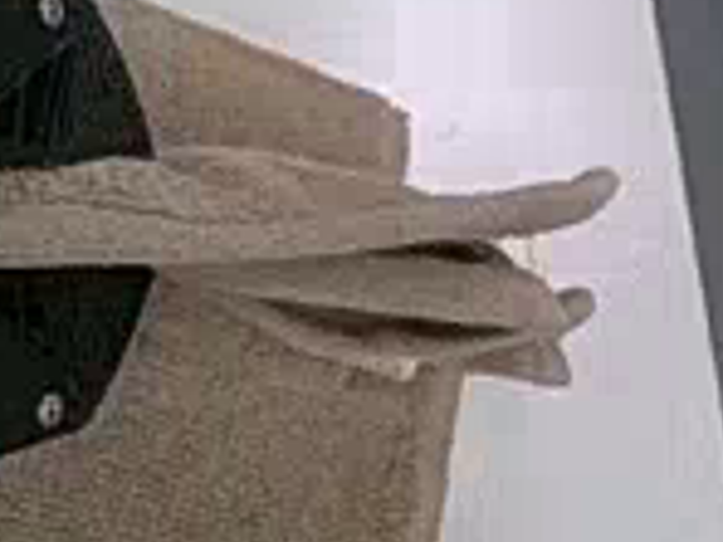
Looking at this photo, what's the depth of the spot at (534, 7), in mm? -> That's 437mm.
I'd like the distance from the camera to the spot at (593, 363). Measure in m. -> Estimated at 0.384m.
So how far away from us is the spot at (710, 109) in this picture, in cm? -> Close to 186.5cm.
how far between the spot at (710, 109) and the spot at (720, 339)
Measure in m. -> About 0.463m.
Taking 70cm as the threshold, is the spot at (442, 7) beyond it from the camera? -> nope
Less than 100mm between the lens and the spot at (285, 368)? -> nope
